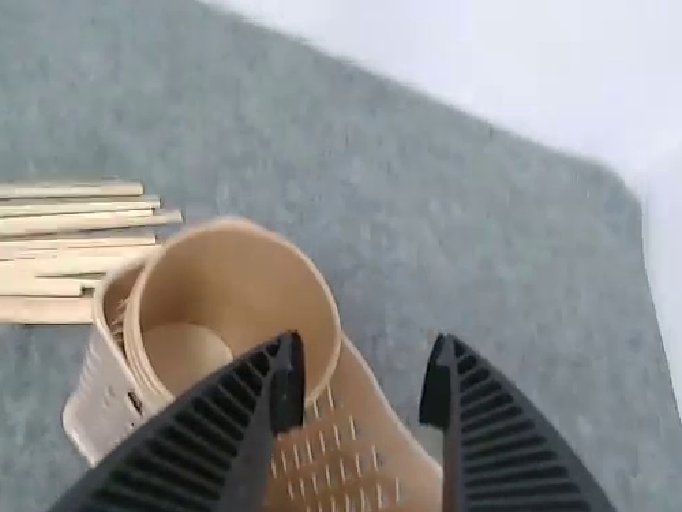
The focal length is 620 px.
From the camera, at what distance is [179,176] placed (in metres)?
0.423

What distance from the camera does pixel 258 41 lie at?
1.672 feet

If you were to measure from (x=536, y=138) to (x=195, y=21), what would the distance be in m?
0.339

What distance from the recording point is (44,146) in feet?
1.284

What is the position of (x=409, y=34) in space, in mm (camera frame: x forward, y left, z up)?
(562, -63, 203)

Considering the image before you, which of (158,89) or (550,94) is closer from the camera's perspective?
(158,89)

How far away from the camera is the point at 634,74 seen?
1.894ft

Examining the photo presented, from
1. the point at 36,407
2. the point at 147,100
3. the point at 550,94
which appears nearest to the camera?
the point at 36,407

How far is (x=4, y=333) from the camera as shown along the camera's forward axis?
336mm

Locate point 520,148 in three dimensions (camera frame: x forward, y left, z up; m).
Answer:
(0.595, -0.172, 0.104)

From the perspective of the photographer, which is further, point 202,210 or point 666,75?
point 666,75

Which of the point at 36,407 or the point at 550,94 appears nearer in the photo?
the point at 36,407

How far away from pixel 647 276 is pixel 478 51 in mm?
276

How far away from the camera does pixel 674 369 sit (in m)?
0.578

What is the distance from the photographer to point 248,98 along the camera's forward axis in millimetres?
478

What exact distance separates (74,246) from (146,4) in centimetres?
21.7

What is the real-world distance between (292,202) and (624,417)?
31.3 centimetres

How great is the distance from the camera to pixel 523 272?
1.719 ft

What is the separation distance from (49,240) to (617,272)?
47.6 centimetres

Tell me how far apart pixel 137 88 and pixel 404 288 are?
24.3 centimetres

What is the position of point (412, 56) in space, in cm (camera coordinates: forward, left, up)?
(58.3, -6.8, 19.0)

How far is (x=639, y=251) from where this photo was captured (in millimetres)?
604

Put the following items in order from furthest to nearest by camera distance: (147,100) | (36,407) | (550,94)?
(550,94) > (147,100) > (36,407)
